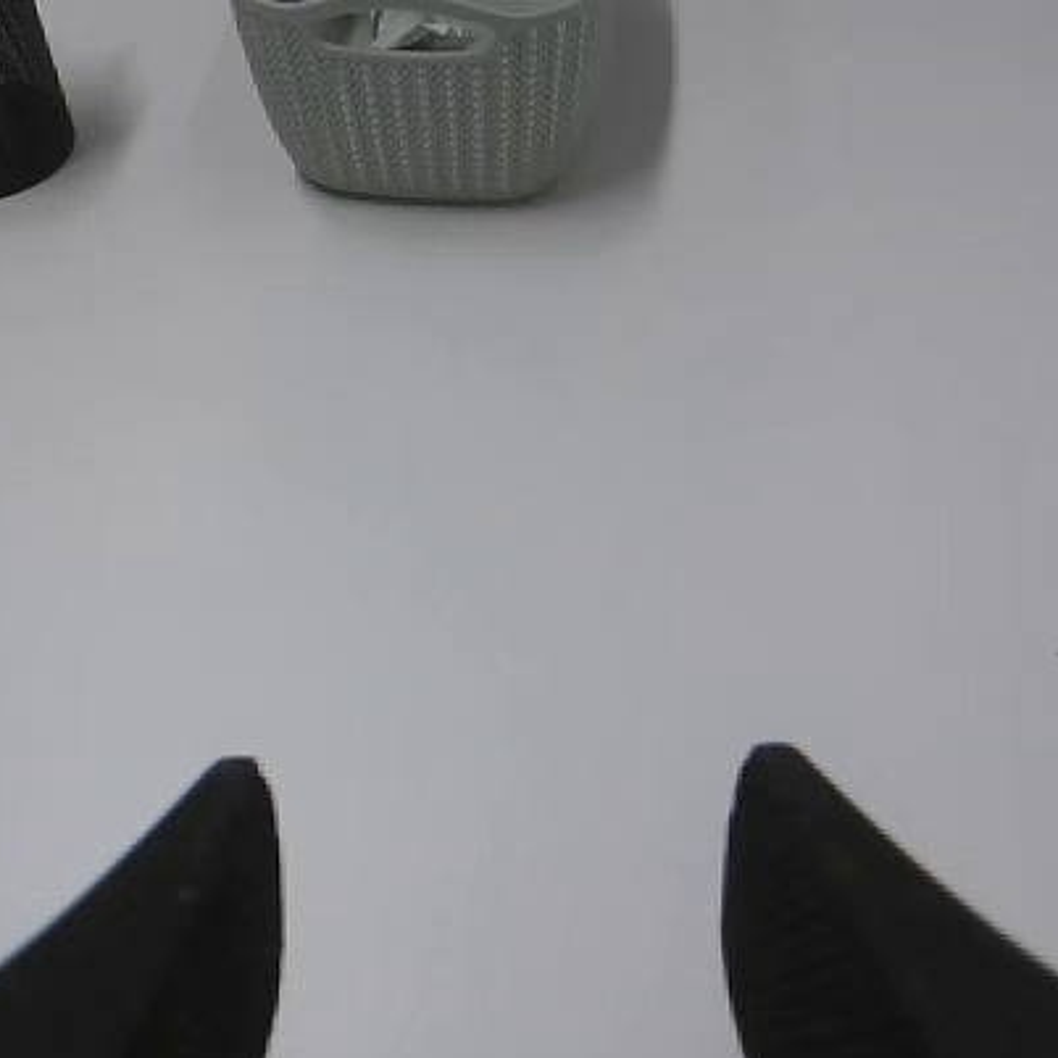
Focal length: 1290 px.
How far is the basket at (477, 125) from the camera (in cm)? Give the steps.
True span ≈ 12.8 cm
Edges: (264, 101), (593, 101)
Span in the image = 593 − 264 = 329 px
Depth = focal length × true span ÷ span in the image = 1290 × 12.8 ÷ 329 = 50.2 cm
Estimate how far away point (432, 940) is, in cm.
33.6
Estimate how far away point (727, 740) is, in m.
0.371
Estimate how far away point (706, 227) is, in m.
0.519
